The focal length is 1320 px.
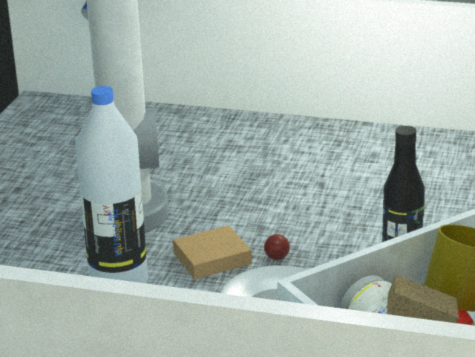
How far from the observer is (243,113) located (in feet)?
8.11

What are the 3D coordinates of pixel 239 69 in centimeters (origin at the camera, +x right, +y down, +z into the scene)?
(0.3, -20.2, 244.5)

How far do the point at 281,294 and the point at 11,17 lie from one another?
1.04m

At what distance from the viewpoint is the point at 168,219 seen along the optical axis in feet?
6.98

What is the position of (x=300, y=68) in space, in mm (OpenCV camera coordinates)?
(115, -201, 2410)

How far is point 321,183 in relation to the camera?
7.282ft

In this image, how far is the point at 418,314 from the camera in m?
1.65

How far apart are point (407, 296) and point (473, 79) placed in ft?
2.54

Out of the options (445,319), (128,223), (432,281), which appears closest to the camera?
(445,319)

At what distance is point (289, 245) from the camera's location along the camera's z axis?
78.75 inches

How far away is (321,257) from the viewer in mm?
2011

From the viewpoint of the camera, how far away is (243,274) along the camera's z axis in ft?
6.36

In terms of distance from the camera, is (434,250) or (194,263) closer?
(434,250)

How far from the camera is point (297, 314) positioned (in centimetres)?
110.6

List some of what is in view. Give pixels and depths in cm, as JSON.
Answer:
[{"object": "bottle", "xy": [403, 189], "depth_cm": 188.3}, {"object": "mug", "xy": [454, 265], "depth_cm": 173.4}]

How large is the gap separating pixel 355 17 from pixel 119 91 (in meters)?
0.54

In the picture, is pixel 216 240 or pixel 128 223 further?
pixel 216 240

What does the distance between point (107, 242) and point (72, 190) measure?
352 mm
